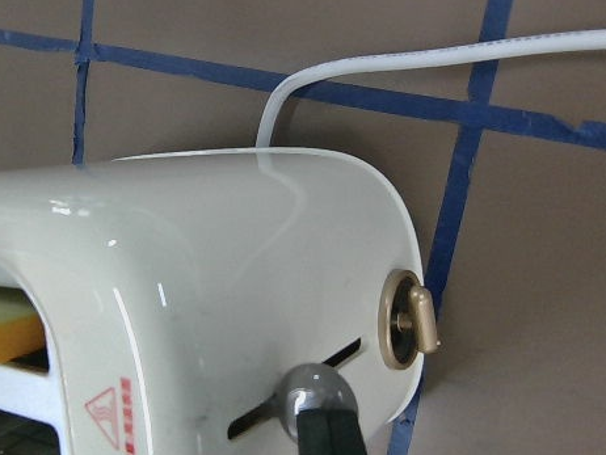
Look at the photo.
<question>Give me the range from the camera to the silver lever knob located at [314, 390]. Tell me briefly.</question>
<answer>Its depth is about 0.163 metres.</answer>
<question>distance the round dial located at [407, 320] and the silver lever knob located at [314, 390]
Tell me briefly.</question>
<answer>That's roughly 0.083 metres.</answer>
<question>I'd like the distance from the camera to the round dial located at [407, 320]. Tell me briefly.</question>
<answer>It's roughly 0.237 metres from the lens.</answer>
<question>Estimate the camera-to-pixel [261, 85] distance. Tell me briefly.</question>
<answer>Around 0.309 metres.</answer>
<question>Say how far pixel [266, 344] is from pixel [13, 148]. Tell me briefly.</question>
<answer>It comes to 0.328 metres.</answer>
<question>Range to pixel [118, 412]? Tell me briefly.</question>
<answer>I'd estimate 0.154 metres.</answer>
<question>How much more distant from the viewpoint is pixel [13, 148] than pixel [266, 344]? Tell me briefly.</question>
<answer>Roughly 0.251 metres.</answer>
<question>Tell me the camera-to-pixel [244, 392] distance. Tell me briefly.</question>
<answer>I'd estimate 0.160 metres.</answer>
